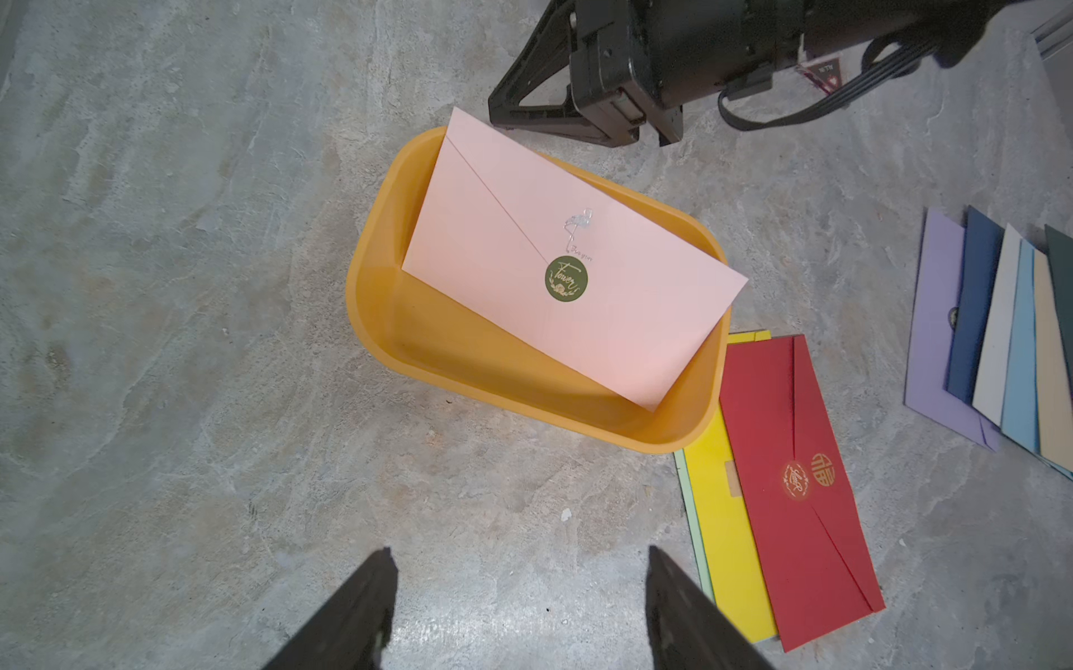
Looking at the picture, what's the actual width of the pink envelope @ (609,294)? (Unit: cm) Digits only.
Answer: 11.1
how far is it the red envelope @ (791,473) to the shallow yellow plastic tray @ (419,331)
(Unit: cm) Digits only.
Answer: 32.3
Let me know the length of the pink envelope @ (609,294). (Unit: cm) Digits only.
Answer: 21.7
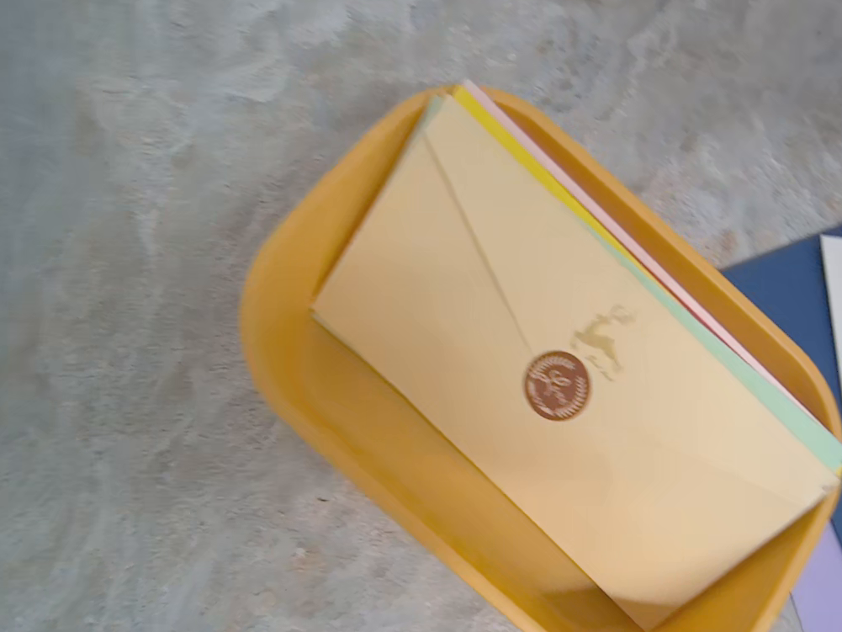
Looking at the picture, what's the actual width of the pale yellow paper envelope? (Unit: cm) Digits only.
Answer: 10.8
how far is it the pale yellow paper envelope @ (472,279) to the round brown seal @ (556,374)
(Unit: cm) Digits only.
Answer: 5.3
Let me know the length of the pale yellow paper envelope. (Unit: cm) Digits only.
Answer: 22.2
